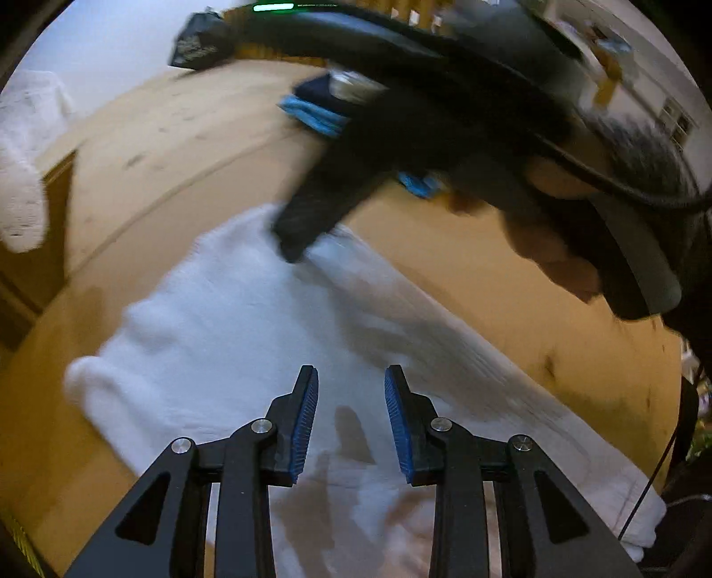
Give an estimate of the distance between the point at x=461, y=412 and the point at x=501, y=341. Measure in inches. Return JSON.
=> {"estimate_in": 2.5}
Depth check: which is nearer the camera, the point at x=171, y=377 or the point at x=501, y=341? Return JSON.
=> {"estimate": "point at x=171, y=377"}
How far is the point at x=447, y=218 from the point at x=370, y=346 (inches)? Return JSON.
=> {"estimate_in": 5.7}
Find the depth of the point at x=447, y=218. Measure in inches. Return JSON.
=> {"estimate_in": 9.3}
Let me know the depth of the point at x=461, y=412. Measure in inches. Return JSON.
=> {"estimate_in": 6.0}
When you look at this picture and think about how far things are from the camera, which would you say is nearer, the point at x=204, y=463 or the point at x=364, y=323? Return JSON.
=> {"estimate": "point at x=204, y=463"}
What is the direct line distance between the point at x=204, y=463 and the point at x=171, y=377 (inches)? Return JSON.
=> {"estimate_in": 4.6}
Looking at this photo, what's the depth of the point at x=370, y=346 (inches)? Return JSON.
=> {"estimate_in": 6.7}
